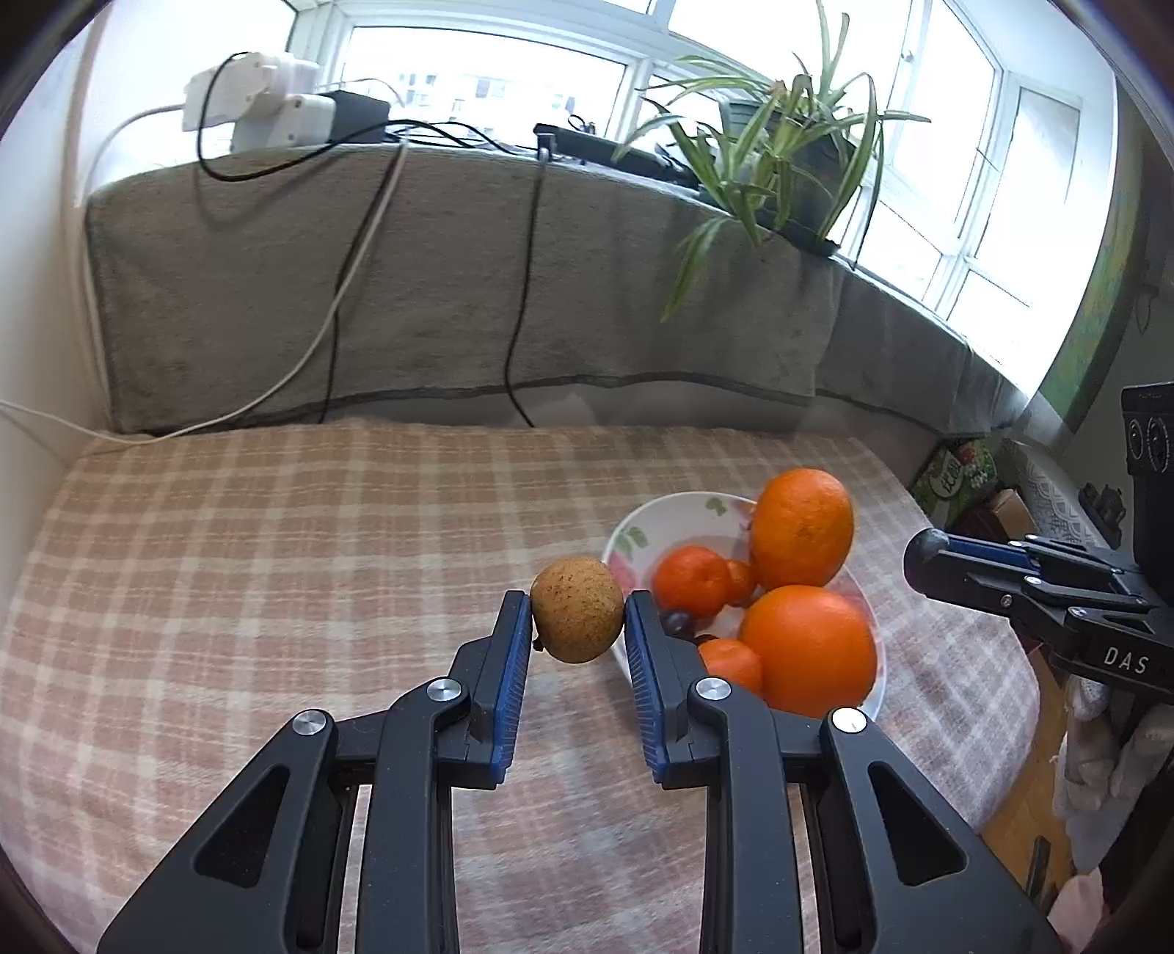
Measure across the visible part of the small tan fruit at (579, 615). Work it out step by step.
Physical size ≈ 2.9 cm
Endpoints: (567, 558), (589, 660)
Size in the image = √((589 − 567)² + (660 − 558)²) = 104 px
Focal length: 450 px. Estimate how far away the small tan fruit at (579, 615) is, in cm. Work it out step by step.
Depth = focal length × physical size / size in the image = 450 × 2.9 / 104 = 12.5 cm
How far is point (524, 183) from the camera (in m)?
0.242
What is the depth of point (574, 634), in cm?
11.4
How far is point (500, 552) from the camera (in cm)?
24.9
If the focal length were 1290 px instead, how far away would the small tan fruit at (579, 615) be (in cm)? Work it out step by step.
Depth = focal length × physical size / size in the image = 1290 × 2.9 / 104 = 36.0 cm
